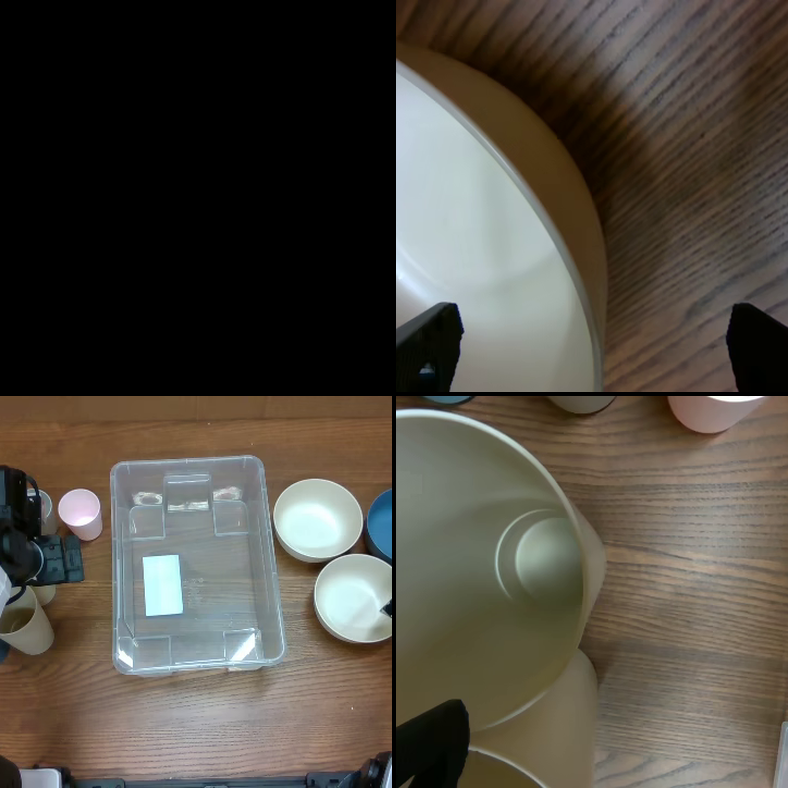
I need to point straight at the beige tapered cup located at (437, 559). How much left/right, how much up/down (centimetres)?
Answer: left 10.1 / up 1.1
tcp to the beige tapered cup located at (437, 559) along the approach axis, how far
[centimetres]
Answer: 9.1
